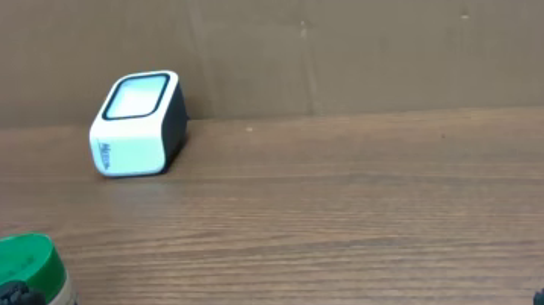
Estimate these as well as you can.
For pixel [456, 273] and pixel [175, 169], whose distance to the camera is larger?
Pixel [175, 169]
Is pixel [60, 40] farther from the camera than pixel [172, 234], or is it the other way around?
Pixel [60, 40]
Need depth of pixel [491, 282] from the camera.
343 mm
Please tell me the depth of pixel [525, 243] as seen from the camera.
373 mm
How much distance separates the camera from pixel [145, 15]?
676 mm
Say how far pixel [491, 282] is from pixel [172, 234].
278 mm
